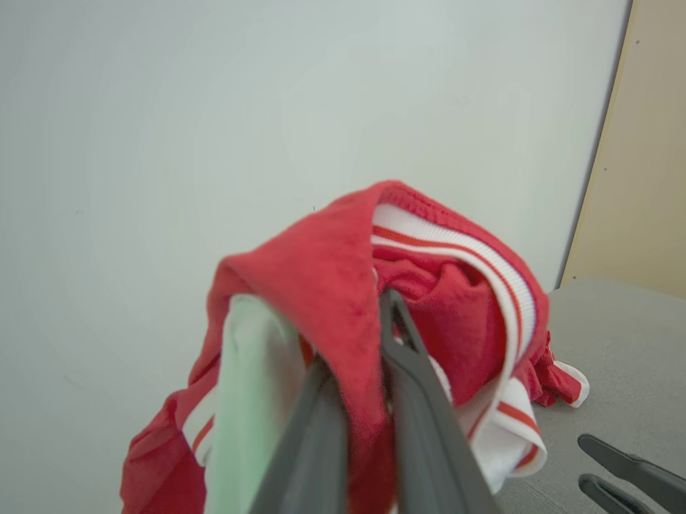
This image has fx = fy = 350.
the point at x=231, y=58 further from lens than the point at x=461, y=72
(Y/N)
N
What's the as-the-crow-flies distance from the point at x=231, y=58 to the point at x=602, y=250?
1604 mm
quick check: the point at x=286, y=212 or the point at x=56, y=308 closer to cam?
the point at x=56, y=308
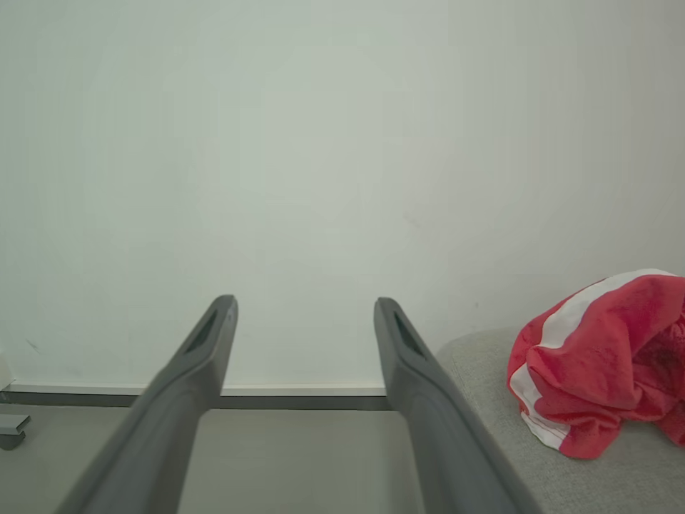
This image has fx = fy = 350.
the point at x=171, y=454 further from lens than the point at x=226, y=435
(Y/N)
N
What's the as-the-crow-flies distance from the point at x=347, y=306 to the point at x=171, y=454?
651 mm
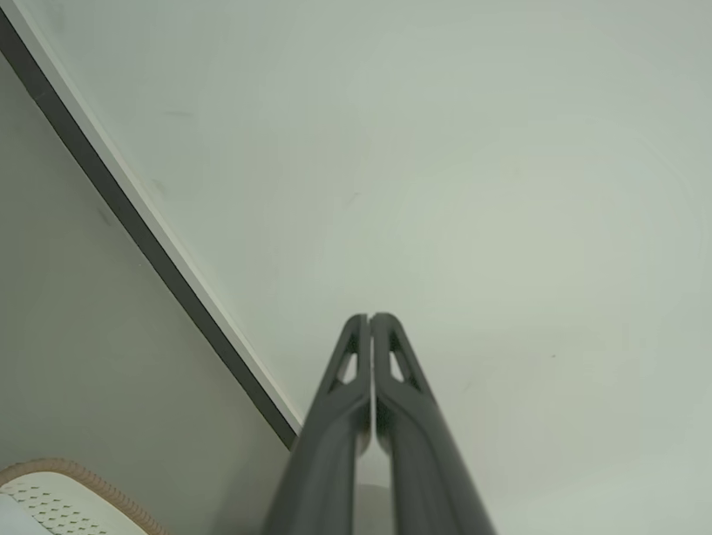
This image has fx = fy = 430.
What's the as-the-crow-flies distance from the point at x=109, y=181 to the point at x=196, y=353?
326 mm
